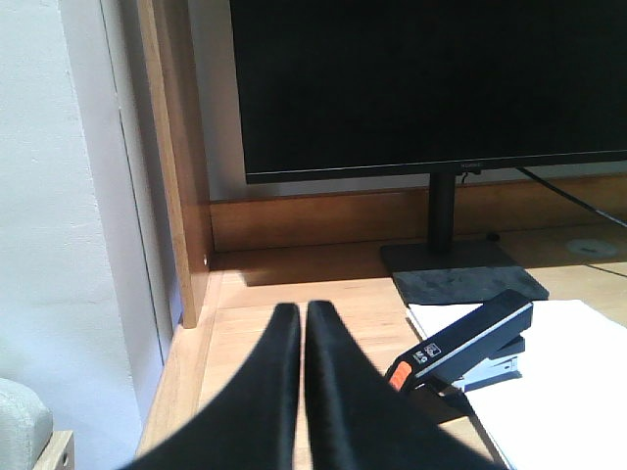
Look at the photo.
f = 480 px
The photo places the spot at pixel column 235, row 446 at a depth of 6 cm.
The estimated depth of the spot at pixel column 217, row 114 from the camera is 72 cm.
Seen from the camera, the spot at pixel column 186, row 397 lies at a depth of 44 cm.
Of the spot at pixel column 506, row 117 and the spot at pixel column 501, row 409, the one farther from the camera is the spot at pixel column 506, row 117.
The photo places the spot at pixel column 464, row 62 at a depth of 55 cm.
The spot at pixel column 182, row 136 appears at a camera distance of 56 cm.
